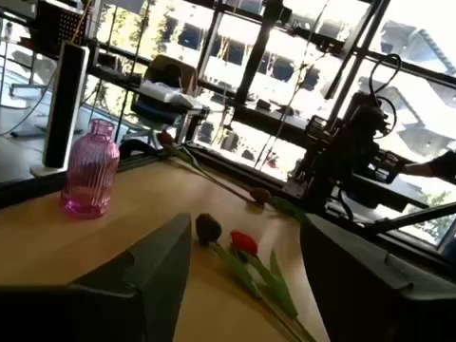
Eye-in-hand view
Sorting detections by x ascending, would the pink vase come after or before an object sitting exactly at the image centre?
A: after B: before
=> B
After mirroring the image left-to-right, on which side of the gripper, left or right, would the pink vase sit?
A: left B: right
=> B
